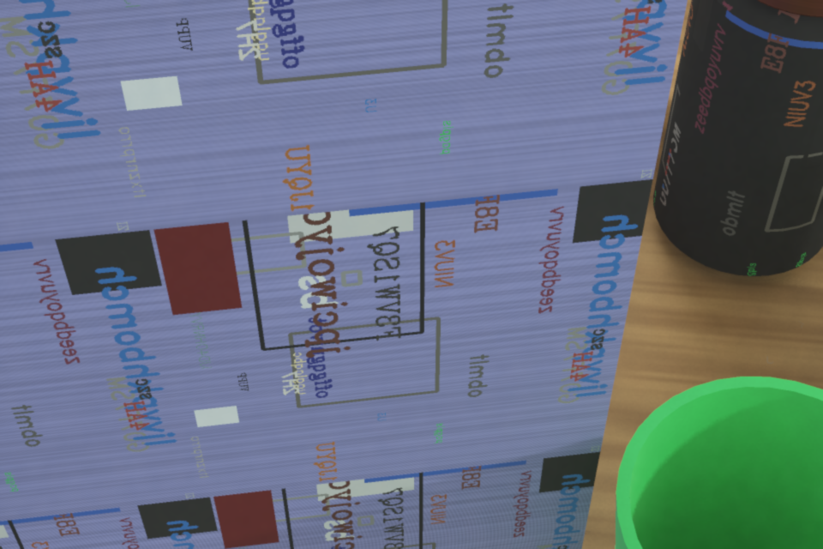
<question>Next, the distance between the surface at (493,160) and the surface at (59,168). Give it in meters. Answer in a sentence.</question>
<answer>It comes to 0.074 m.</answer>
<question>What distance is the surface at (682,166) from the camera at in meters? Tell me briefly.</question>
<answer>0.460 m, roughly.</answer>
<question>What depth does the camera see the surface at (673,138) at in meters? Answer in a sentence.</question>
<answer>The camera is 0.461 m from the surface at (673,138).</answer>
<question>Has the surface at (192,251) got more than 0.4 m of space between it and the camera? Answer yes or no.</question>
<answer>no</answer>
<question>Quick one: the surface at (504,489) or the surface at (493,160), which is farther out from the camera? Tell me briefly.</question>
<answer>Probably the surface at (504,489).</answer>
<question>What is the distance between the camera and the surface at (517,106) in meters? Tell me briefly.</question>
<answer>Roughly 0.239 m.</answer>
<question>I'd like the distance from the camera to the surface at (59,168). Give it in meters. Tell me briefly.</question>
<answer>Depth: 0.236 m.</answer>
